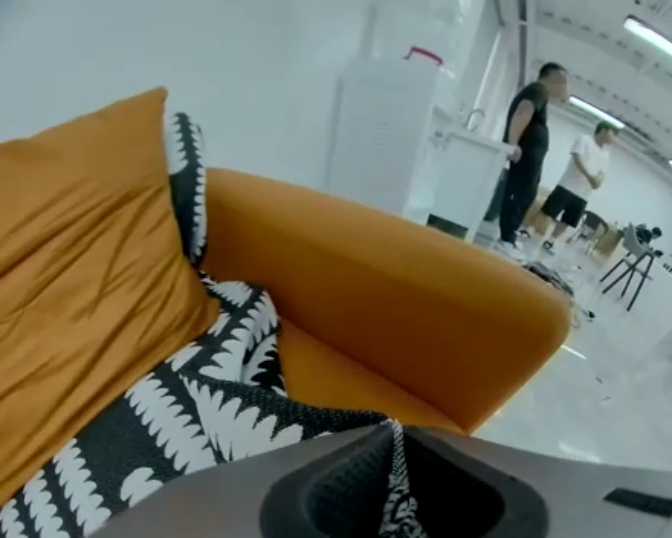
What distance separates the spot at (290,338) from the camera?
A) 0.320 m
B) 0.531 m
-> A
Estimate the camera's range to the spot at (474,259).
A) 0.276 m
B) 0.180 m
-> B
Say the depth of the spot at (448,178).
A) 0.470 m
B) 1.429 m
C) 0.820 m
-> B
What's the camera's distance to the spot at (413,268)?
A) 0.201 m
B) 0.563 m
C) 0.943 m
D) 0.337 m
-> A
Guess how far the spot at (565,274) is from the lens.
A) 2.422 m
B) 1.528 m
C) 0.964 m
-> B
